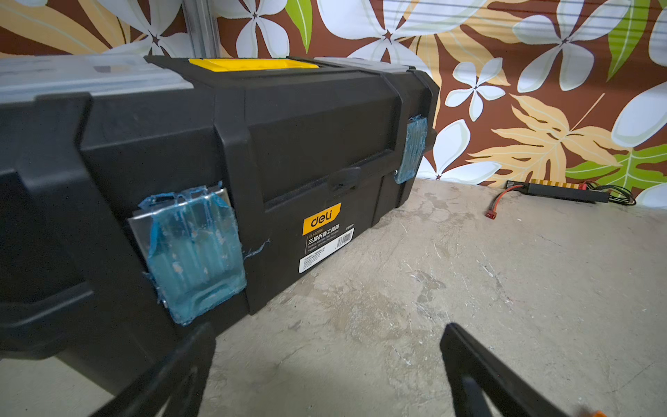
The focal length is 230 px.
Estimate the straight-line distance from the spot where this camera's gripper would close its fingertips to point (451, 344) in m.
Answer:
0.05

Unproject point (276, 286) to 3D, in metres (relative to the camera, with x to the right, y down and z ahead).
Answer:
(-0.052, 0.073, 0.222)

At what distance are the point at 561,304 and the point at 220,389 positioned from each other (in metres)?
0.34

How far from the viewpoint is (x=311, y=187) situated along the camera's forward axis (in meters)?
0.19

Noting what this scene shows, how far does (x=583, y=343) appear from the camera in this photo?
0.22 metres

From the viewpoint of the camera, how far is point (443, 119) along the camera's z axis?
17.52 inches

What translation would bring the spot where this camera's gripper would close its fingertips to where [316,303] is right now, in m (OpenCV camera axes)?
(-0.014, 0.042, 0.140)

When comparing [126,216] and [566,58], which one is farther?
[566,58]

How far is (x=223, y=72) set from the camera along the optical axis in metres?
0.18

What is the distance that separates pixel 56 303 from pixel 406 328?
0.772 feet

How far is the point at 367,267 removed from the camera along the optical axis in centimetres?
27.6

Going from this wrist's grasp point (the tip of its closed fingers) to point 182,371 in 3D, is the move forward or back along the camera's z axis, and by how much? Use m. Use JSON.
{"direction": "back", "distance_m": 0.019}

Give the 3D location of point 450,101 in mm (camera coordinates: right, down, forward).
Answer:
(221, -177, 428)

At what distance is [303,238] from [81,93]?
0.16m

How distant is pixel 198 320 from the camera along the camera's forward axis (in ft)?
0.54

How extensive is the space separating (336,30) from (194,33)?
0.24 metres

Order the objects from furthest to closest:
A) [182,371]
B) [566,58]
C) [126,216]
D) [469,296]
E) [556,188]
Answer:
[556,188], [566,58], [469,296], [126,216], [182,371]

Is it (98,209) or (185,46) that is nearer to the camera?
(98,209)

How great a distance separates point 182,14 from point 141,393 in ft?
1.63

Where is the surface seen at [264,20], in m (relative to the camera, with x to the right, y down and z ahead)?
(-0.113, -0.298, 0.403)

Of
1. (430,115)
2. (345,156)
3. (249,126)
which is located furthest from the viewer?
(430,115)

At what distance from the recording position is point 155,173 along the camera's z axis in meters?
0.11

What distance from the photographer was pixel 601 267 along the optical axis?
300 mm

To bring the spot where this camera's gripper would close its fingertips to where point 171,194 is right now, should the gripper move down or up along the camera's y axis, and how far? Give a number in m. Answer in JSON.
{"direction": "up", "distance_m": 0.056}

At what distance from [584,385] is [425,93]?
0.29m

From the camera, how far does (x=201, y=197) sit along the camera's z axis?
122 millimetres
